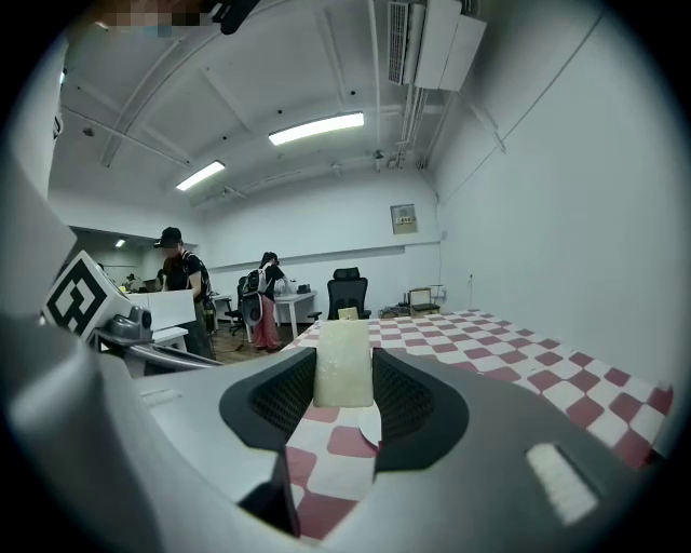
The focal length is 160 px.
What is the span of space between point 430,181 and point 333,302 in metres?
2.260

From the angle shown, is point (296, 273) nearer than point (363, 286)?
No

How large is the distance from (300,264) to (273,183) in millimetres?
1449

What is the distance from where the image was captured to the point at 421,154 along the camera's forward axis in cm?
199.3

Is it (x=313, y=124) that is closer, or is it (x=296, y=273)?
(x=313, y=124)

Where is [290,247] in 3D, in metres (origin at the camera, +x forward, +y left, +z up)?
(2.569, 0.963, 0.406)

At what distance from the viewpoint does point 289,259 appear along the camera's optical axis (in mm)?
2647

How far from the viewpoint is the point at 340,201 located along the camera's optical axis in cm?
240.8

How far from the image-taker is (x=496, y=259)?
3.839ft

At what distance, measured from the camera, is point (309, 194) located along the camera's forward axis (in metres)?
2.468

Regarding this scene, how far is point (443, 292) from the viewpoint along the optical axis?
2.164m

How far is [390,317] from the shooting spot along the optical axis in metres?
2.208

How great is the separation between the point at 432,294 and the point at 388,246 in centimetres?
92.8

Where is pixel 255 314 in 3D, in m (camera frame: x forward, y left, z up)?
(1.727, 1.104, -0.491)

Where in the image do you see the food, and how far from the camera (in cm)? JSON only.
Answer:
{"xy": [342, 362], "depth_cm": 9.1}

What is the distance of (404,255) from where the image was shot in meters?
2.333

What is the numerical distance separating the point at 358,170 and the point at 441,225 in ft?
4.964

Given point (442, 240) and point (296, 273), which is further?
point (296, 273)
